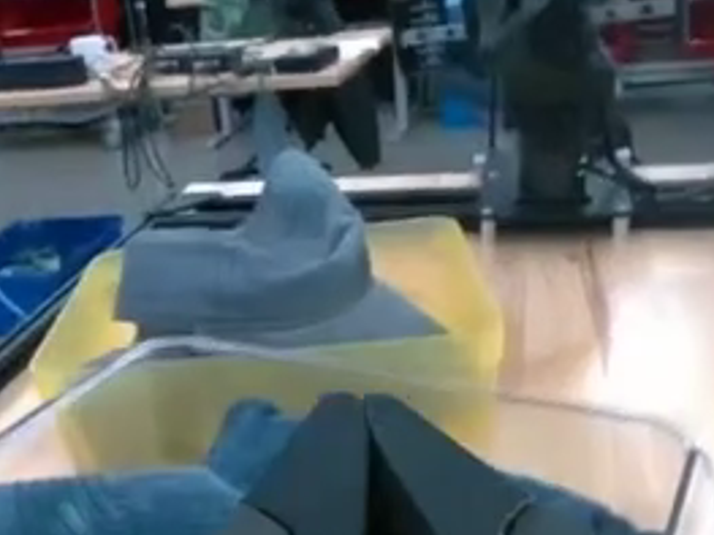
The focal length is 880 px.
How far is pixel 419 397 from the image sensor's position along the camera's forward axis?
1.565 ft

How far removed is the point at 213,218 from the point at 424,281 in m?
0.308

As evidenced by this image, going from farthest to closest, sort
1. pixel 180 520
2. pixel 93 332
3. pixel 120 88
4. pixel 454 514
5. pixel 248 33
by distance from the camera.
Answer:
pixel 248 33, pixel 120 88, pixel 93 332, pixel 180 520, pixel 454 514

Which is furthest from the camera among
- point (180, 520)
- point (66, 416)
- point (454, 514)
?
point (66, 416)

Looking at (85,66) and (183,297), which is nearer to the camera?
(183,297)

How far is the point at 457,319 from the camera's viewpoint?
54.9 cm

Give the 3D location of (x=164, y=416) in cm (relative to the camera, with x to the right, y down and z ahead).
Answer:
(-10.6, 8.1, 47.0)

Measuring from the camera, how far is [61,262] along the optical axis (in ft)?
10.079

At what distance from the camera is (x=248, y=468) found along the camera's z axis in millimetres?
276

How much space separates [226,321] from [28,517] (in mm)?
233

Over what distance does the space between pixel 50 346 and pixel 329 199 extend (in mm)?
191

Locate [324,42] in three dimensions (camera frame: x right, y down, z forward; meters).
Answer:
(-0.107, -0.693, 2.729)

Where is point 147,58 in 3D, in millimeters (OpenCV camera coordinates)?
(-623, -617, 2571)

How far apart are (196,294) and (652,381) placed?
0.278 metres

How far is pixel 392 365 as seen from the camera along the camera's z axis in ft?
1.530

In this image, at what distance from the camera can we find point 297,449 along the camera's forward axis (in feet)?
0.288

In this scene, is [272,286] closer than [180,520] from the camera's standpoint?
No

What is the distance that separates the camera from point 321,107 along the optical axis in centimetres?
257.9

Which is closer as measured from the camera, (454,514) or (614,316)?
(454,514)

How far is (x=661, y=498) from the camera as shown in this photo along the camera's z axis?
1.437ft

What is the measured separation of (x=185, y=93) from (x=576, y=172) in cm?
162.9

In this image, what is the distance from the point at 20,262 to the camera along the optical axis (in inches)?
121.98

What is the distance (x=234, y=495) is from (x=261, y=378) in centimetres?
20.0
